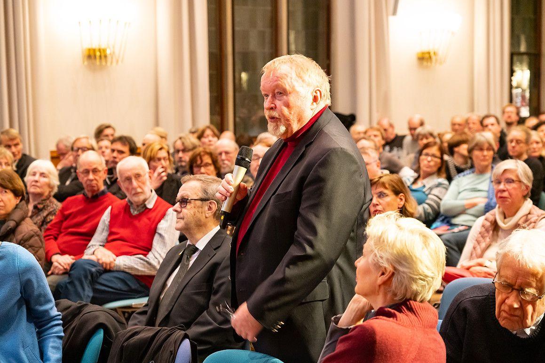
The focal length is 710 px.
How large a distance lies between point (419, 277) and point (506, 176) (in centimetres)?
248

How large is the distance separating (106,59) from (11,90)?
1.24m

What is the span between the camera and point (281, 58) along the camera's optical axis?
2.34m

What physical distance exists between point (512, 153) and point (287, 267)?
4.51 metres

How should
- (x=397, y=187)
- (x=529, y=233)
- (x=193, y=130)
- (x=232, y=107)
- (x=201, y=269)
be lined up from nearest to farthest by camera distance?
(x=529, y=233)
(x=201, y=269)
(x=397, y=187)
(x=193, y=130)
(x=232, y=107)

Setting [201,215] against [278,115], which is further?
[201,215]

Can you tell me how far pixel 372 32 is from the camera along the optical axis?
9639 millimetres

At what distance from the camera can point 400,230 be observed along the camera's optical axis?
185 centimetres

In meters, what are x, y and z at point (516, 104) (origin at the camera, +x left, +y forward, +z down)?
(-3.80, 11.06, -1.20)

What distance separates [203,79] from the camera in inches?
362

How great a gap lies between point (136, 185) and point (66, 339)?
1.87 metres

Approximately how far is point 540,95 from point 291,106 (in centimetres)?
985

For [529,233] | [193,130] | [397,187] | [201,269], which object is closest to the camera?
[529,233]

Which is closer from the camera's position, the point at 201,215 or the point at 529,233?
the point at 529,233

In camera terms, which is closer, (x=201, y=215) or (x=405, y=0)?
(x=201, y=215)

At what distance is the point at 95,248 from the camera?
456cm

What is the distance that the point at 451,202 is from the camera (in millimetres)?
5215

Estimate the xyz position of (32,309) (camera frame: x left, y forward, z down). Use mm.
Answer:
(853, 2525, 456)

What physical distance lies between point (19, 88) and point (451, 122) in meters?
5.22

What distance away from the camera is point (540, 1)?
1103 centimetres

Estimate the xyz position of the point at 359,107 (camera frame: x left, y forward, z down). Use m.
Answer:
(-1.19, 9.64, -1.01)

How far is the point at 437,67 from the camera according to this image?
34.4 feet

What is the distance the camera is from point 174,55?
9.08m
